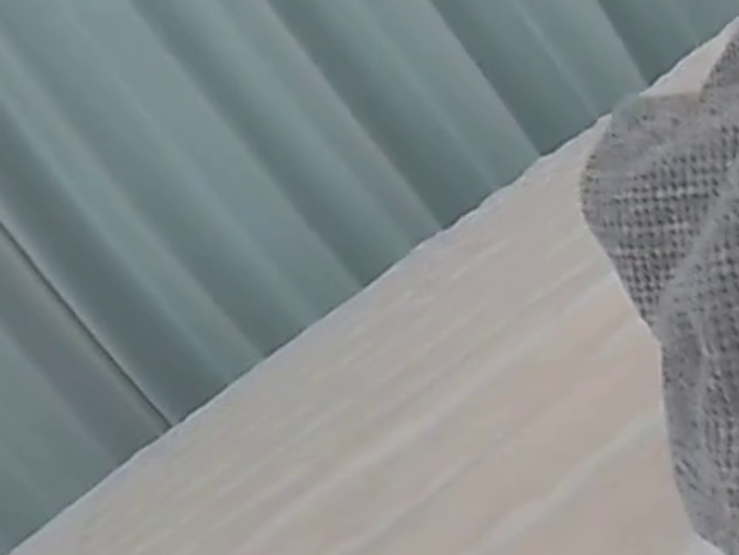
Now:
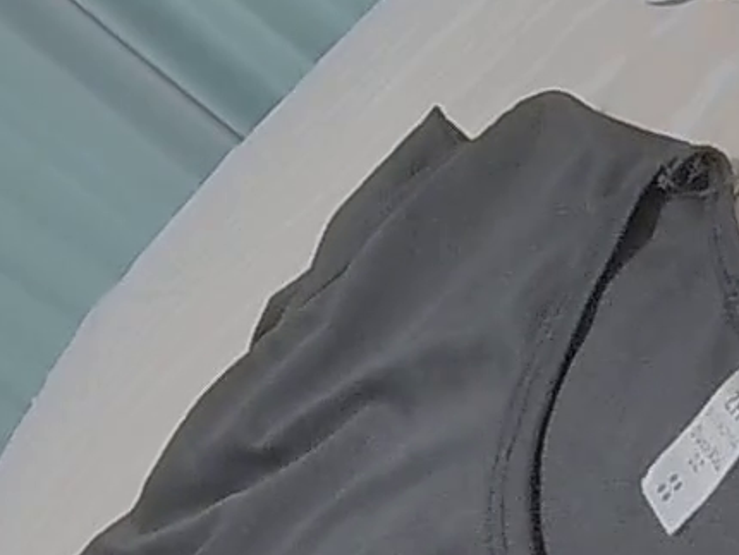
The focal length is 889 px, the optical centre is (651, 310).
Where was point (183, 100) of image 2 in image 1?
[112, 371]
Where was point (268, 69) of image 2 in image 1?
[213, 354]
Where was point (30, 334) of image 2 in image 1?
out of view
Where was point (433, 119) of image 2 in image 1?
out of view
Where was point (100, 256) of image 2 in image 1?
out of view
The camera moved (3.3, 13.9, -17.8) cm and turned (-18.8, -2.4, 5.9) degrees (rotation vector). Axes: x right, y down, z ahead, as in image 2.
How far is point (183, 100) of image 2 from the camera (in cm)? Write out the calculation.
Same point in image 1: (112, 371)
Lens distortion: too large to triangulate
Estimated depth ≈ 158.3 cm
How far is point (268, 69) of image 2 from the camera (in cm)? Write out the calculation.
Same point in image 1: (213, 354)
Lens distortion: too large to triangulate
Estimated depth ≈ 158.5 cm
